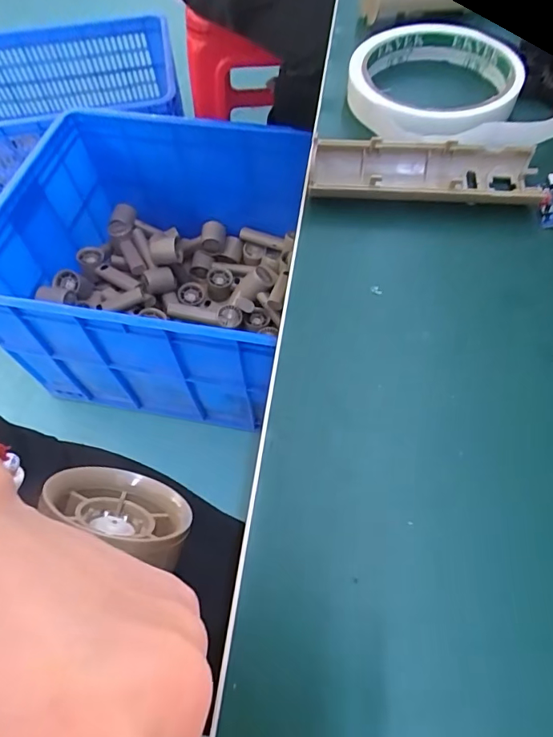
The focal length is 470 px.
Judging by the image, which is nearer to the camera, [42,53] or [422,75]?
[422,75]

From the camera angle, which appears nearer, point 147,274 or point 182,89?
point 147,274

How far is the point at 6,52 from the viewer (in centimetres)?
109.6

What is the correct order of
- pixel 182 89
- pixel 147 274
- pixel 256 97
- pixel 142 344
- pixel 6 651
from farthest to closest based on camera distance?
pixel 256 97 > pixel 182 89 > pixel 147 274 > pixel 142 344 > pixel 6 651

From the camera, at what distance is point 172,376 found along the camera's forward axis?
0.789 metres

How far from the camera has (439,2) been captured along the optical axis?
318 mm

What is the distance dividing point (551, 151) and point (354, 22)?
0.559ft

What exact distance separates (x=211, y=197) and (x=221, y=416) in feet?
1.484

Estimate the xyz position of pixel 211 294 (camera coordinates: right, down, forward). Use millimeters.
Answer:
(-142, -163, 1028)

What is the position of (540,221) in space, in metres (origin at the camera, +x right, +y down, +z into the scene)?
(0.122, -0.068, 0.217)

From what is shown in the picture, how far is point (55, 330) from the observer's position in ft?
2.359

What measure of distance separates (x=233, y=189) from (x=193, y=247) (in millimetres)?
159

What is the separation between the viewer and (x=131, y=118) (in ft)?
2.885

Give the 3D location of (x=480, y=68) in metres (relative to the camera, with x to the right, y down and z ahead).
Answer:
(0.122, -0.180, 0.281)

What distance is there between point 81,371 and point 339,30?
66.1 cm

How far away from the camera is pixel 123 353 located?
74.6 centimetres

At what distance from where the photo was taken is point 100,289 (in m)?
0.951

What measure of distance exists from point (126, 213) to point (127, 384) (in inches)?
17.28

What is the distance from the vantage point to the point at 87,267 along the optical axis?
967 mm

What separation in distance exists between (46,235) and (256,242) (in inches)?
16.24

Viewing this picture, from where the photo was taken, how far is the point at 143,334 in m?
0.677

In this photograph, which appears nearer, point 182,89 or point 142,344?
point 142,344

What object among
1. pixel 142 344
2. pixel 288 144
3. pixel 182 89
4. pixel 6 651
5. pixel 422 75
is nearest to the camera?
pixel 6 651
